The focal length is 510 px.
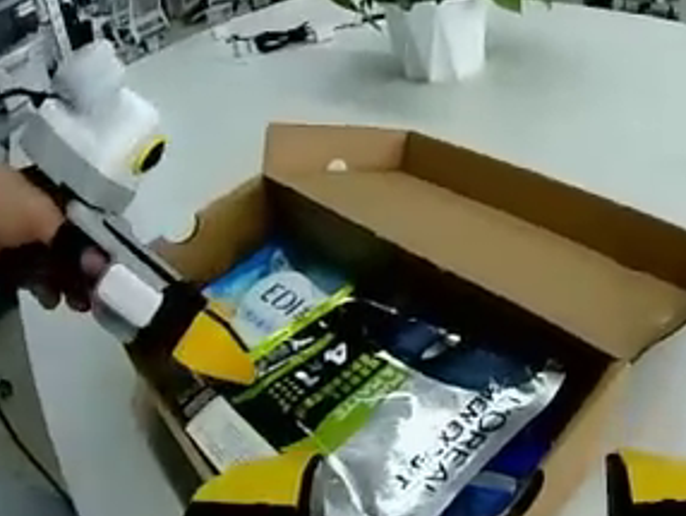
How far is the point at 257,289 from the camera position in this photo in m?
0.37

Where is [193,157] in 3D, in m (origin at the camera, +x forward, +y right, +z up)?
(0.692, -0.218, 0.138)

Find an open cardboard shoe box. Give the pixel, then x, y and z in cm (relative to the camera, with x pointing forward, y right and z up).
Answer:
[634, 298], at (25.6, 16.6, -2.5)

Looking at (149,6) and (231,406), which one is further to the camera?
(149,6)

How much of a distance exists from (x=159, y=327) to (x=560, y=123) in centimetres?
48.1

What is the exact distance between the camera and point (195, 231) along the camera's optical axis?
36.5 centimetres

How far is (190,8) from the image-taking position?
563.2cm

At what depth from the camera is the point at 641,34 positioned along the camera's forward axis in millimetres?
738

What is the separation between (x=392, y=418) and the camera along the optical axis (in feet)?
0.74

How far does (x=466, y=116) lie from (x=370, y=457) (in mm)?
483

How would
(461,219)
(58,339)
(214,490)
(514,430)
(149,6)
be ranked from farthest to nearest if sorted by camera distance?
1. (149,6)
2. (58,339)
3. (461,219)
4. (514,430)
5. (214,490)

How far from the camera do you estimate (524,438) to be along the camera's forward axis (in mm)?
208

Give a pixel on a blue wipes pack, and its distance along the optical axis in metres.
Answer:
(269,298), 0.355 metres

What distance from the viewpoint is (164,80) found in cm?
114.5

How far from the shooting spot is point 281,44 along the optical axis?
3.526 feet

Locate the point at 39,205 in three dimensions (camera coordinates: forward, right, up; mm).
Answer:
(244, -171, 26)

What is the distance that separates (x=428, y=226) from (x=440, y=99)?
1.252 feet

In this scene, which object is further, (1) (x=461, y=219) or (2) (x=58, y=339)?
(2) (x=58, y=339)

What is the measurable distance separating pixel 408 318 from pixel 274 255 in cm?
15.0
